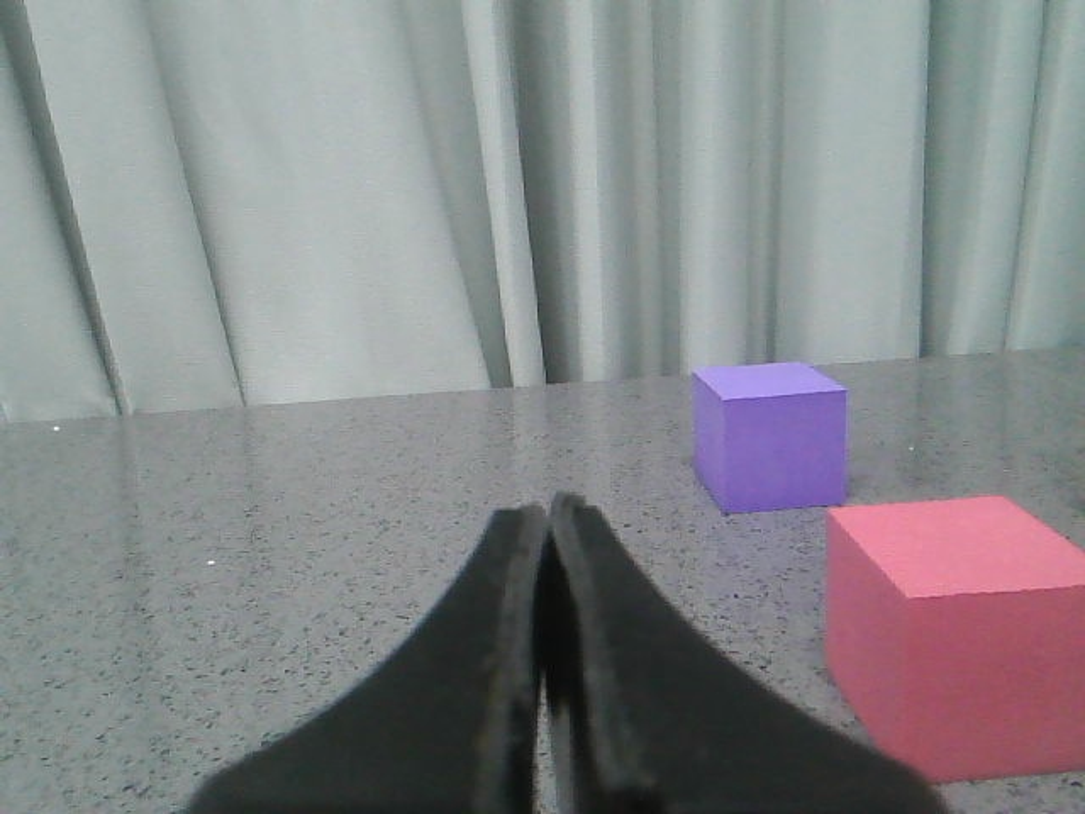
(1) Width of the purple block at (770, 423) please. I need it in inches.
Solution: 3.0 inches, roughly.
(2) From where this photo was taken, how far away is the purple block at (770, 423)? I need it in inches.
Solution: Depth: 15.9 inches.
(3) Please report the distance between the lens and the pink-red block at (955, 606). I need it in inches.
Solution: Maybe 8.7 inches.
